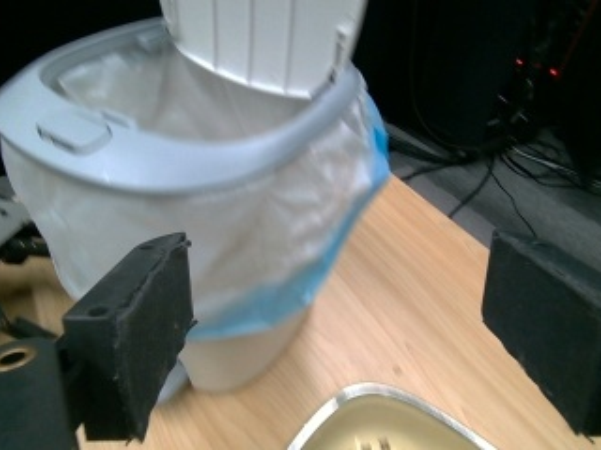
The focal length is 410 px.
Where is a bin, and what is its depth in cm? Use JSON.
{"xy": [196, 205], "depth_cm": 19.1}
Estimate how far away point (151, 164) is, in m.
0.183
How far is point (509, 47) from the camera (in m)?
1.430
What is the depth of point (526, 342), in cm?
8.3
